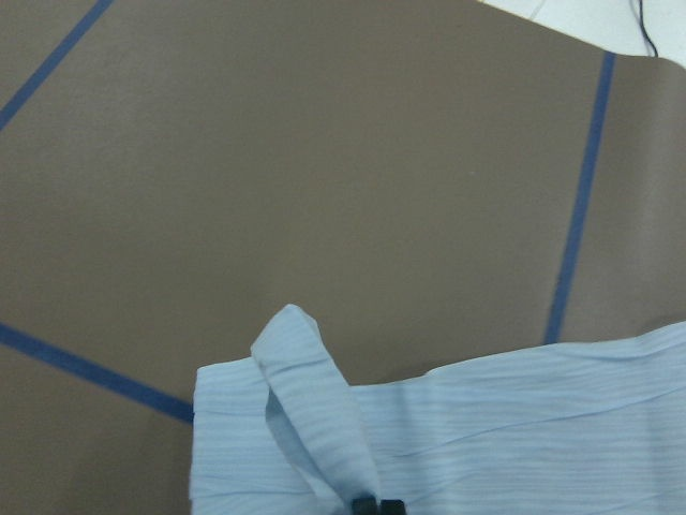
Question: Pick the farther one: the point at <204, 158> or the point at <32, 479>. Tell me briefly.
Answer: Farther: the point at <204, 158>

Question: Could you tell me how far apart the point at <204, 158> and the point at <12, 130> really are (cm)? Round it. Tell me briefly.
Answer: roughly 12 centimeters

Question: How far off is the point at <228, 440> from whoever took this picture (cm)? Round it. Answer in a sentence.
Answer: It's about 25 centimeters away.

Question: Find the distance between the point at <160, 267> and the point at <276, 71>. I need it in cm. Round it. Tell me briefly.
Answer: About 17 centimeters.

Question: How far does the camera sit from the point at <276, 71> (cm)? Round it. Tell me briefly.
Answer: Roughly 37 centimeters.

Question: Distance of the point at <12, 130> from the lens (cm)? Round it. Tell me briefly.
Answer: About 32 centimeters.

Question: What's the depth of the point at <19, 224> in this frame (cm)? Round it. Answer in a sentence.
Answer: I'd estimate 30 centimeters.

